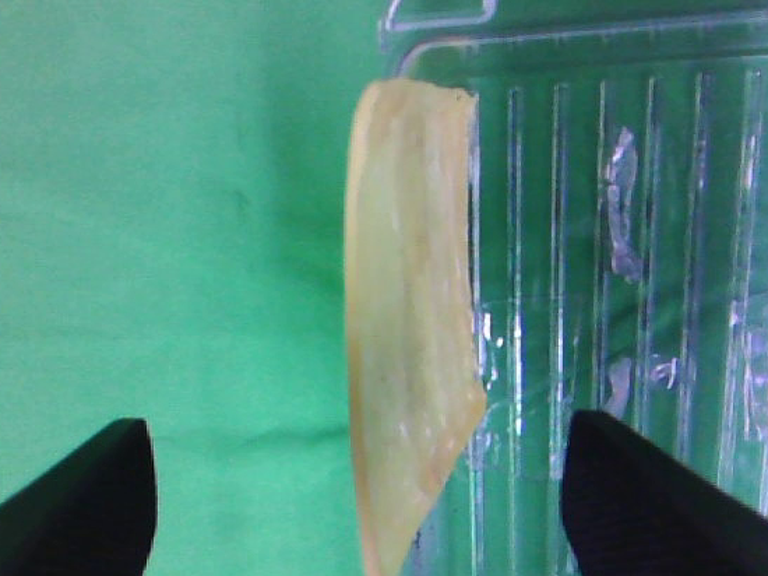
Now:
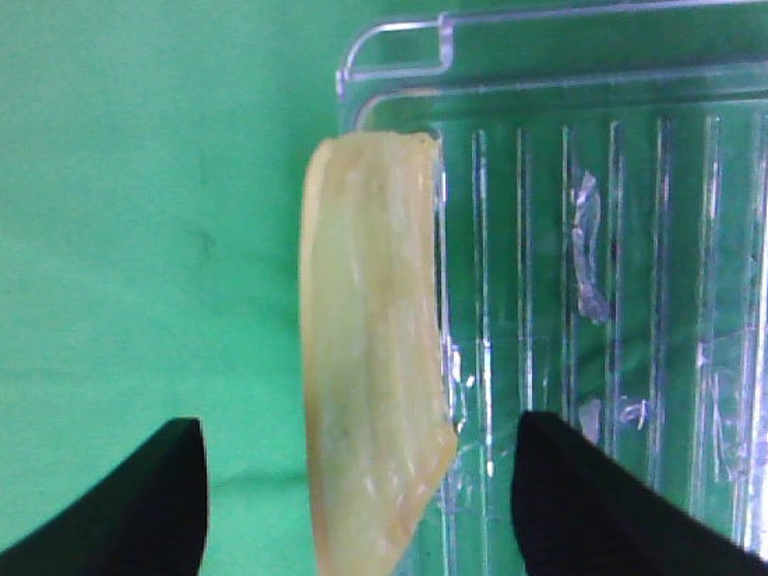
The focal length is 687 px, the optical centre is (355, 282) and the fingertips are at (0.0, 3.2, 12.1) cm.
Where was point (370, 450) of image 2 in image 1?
[406, 399]
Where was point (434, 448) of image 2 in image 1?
[464, 404]
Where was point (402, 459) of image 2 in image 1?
[435, 412]
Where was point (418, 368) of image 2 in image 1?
[450, 325]
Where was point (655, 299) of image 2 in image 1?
[689, 258]
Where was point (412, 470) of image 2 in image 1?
[443, 424]
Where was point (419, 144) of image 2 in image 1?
[456, 100]
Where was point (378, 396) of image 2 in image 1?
[413, 348]
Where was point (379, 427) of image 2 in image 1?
[414, 377]
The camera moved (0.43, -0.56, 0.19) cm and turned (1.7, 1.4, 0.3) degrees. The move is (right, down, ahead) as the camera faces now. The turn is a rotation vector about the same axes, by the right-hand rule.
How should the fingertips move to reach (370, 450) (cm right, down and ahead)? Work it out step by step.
In image 1: (406, 399)
Lens distortion: small
Corrected for the turn = (406, 399) rotated by (-1.7, -1.4, -0.3) degrees = (390, 420)
Parallax in y = 420 - 450 = -30 px
Pixels from centre = 420 - 282 = 138 px
Depth = (focal length * move down - pixels from centre * move ahead) / parallax = (687 * (-0.56) - 138 * 0.19) / (-30) = (-384.72 - 26.22) / (-30) = -410.94 / (-30) = 13.7 cm
Right of the camera = (x - centre x) * depth / focal length = (370 - 355) * 13.7 / 687 = 0.3 cm
Down from the camera = (y - centre y) * depth / focal length = (450 - 282) * 13.7 / 687 = 3.4 cm
From the fingertips = (right, down, depth) - fingertips = (0.3, 3.4, 13.7) - (0.0, 3.2, 12.1) = (0.3, 0.2, 1.6) cm
Would closing now pinch that exact spot? maybe
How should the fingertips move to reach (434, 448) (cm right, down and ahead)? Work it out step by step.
In image 1: (464, 404)
Lens distortion: small
Corrected for the turn = (464, 404) rotated by (-1.7, -1.4, -0.3) degrees = (448, 424)
Parallax in y = 424 - 448 = -24 px
Pixels from centre = 424 - 282 = 142 px
Depth = (focal length * move down - pixels from centre * move ahead) / parallax = (687 * (-0.56) - 142 * 0.19) / (-24) = (-384.72 - 26.98) / (-24) = -411.7 / (-24) = 17.2 cm
Right of the camera = (x - centre x) * depth / focal length = (434 - 355) * 17.2 / 687 = 2.0 cm
Down from the camera = (y - centre y) * depth / focal length = (448 - 282) * 17.2 / 687 = 4.2 cm
From the fingertips = (right, down, depth) - fingertips = (2.0, 4.2, 17.2) - (0.0, 3.2, 12.1) = (2.0, 1.0, 5.1) cm
Would closing now pinch that exact spot? no
